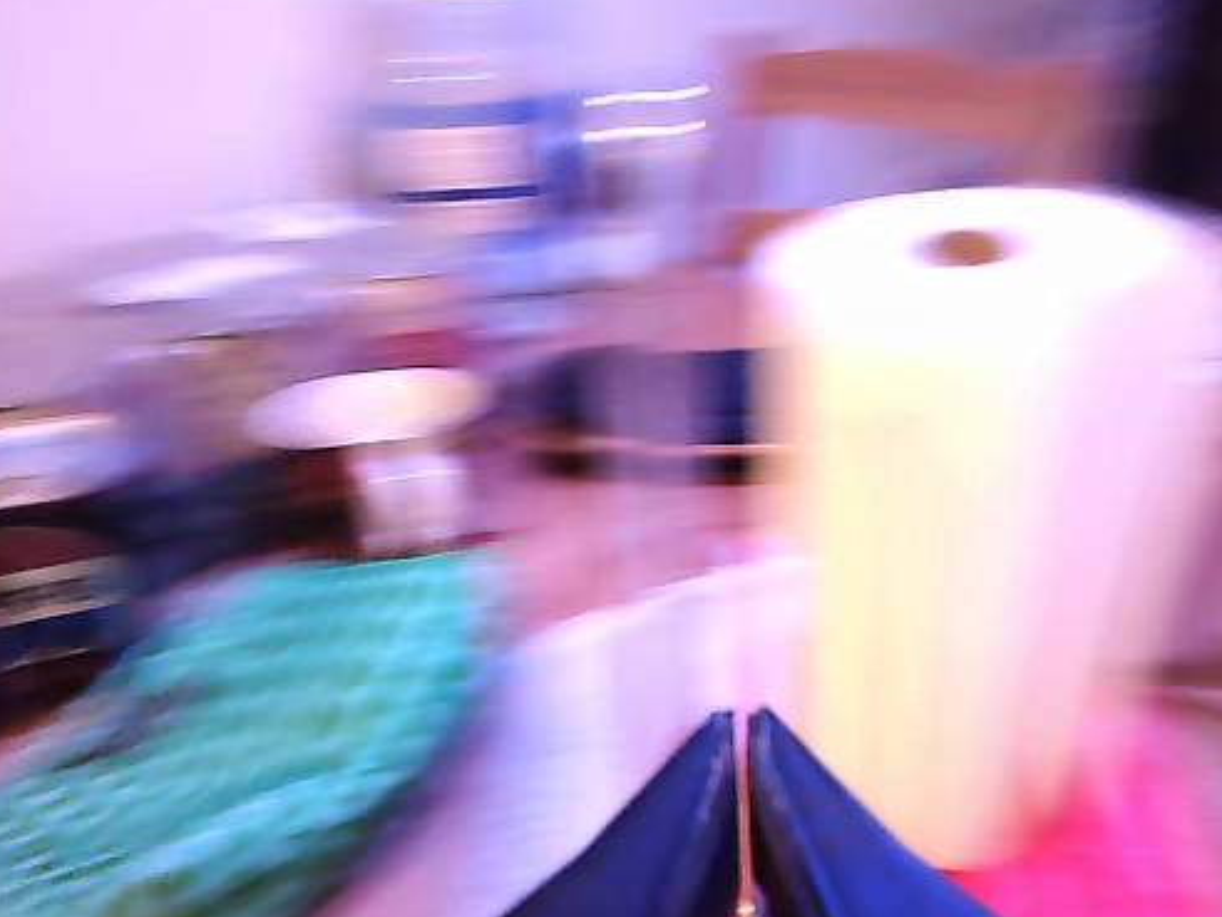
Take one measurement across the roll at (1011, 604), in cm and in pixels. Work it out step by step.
Physical size ~ 22.4 cm
Endpoints: (996, 190), (1020, 843)
Apparent size = sqrt((1020 - 996)**2 + (843 - 190)**2) = 653 px
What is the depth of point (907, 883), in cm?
9.0
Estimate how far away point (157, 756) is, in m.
0.427
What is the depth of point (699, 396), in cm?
63.1
